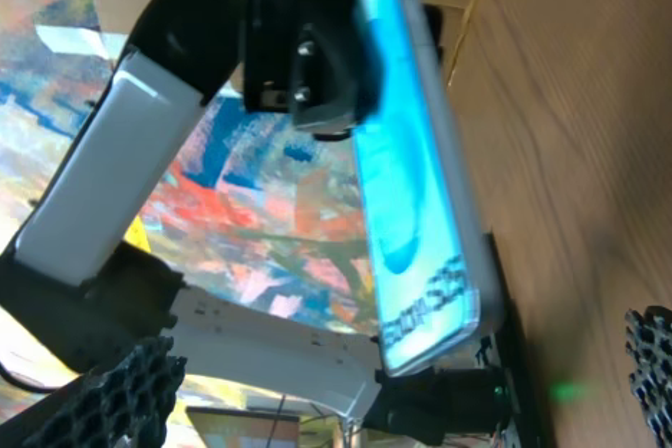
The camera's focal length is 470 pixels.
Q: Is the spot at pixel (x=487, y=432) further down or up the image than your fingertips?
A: Down.
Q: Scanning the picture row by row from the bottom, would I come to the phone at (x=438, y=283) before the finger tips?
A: No.
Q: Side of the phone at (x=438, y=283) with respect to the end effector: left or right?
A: Right.
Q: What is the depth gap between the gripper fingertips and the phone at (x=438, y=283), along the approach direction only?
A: About 2.2 centimetres.
